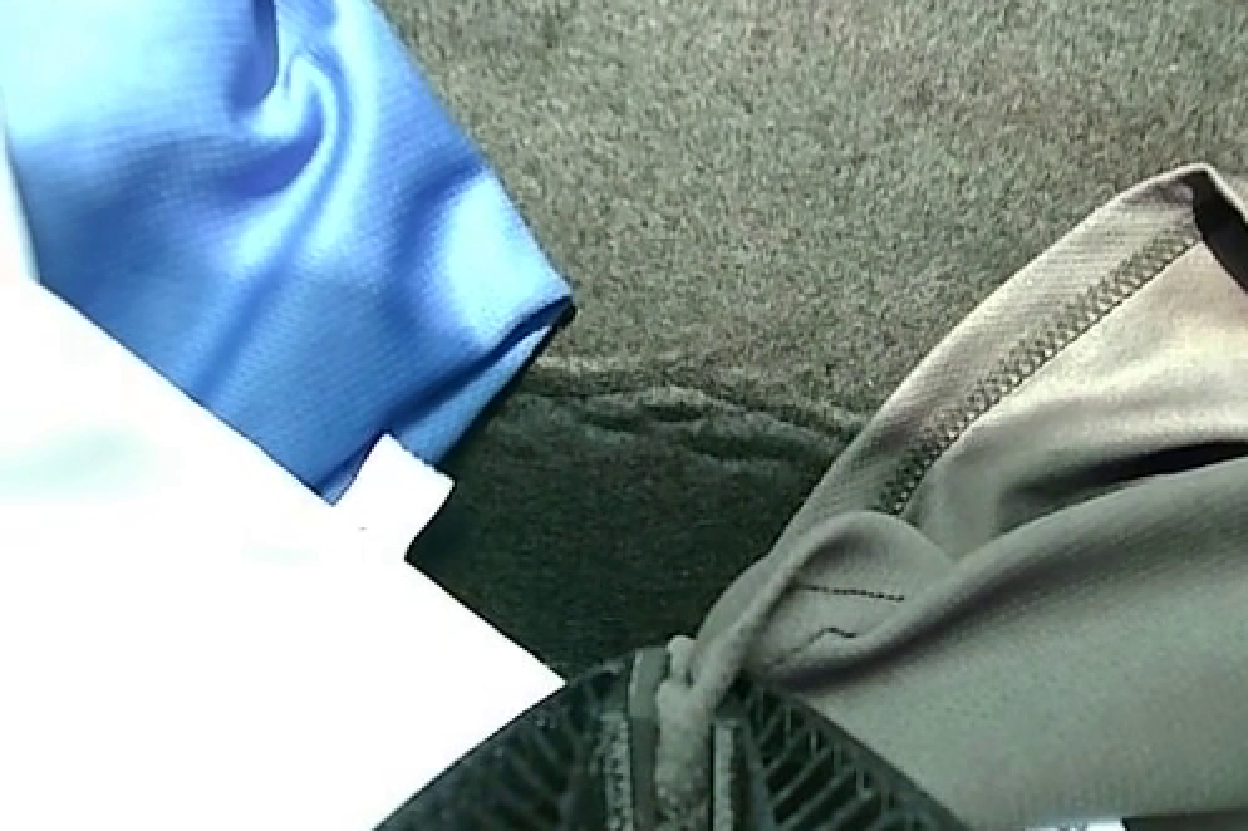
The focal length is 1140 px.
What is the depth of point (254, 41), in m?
0.180
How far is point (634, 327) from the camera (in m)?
0.213
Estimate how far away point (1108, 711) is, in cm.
16.5
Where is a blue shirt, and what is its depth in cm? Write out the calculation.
Position in the image: (254, 176)
Edge pixels: (67, 301), (410, 60)
Size in pixels = √((410 - 67)² + (301 - 60)²) = 419 px
Real size ≈ 6.6 cm
Depth = focal length · real size / size in pixels = 1140 · 6.6 / 419 = 18.0 cm
